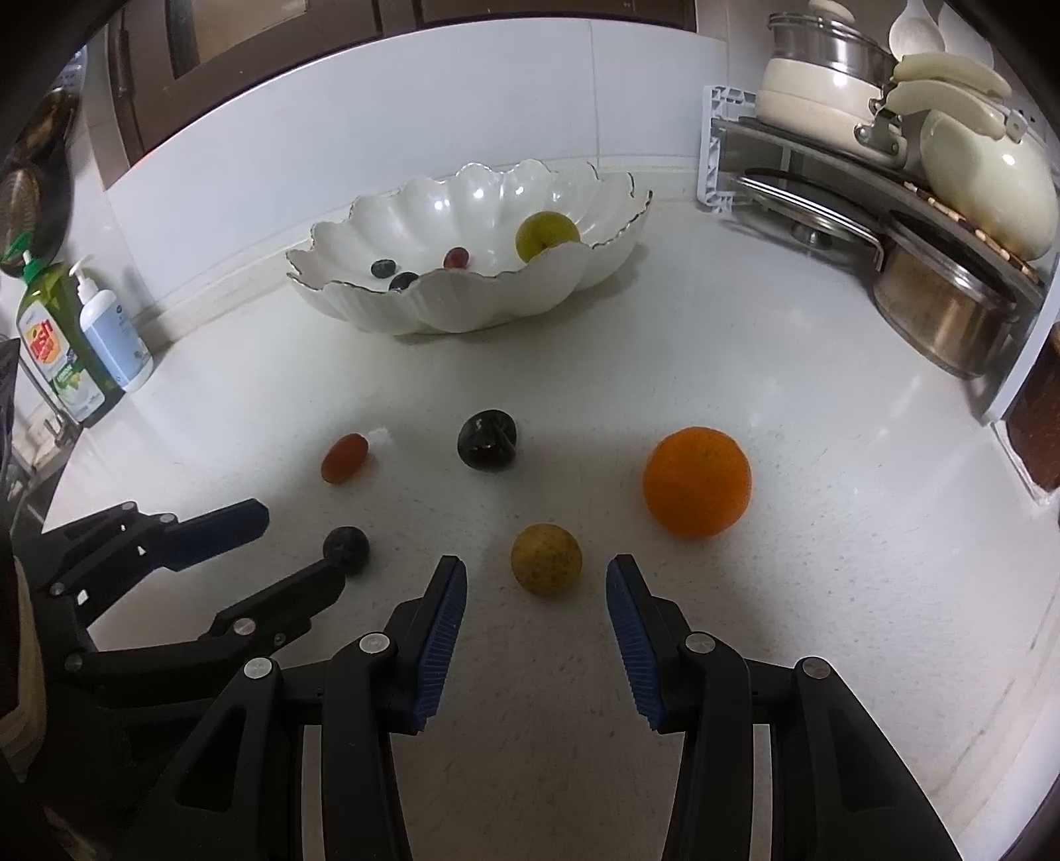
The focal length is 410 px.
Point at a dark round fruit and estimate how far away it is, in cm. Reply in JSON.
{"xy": [487, 434], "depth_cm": 17.8}
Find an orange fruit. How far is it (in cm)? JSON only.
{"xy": [697, 473], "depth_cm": 14.2}
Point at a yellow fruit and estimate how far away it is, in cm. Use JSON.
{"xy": [546, 228], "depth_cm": 26.1}
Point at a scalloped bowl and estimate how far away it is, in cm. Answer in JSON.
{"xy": [476, 210], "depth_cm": 35.9}
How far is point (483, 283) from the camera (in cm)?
19.0
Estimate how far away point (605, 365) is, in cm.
23.1
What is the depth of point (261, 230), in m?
0.333
